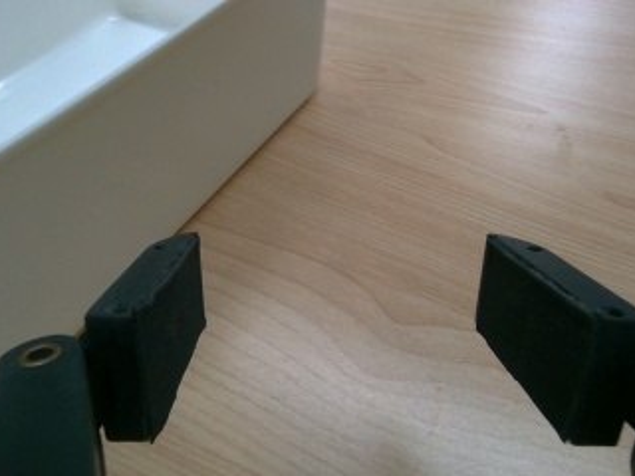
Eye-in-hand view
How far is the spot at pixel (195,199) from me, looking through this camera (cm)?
19.4cm
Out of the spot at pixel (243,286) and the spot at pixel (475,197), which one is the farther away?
the spot at pixel (475,197)
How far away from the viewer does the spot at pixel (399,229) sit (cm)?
20.3cm
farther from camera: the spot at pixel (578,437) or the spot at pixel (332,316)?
the spot at pixel (332,316)
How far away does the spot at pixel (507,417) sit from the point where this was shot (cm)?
15.4cm
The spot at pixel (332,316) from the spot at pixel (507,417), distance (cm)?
7.2cm
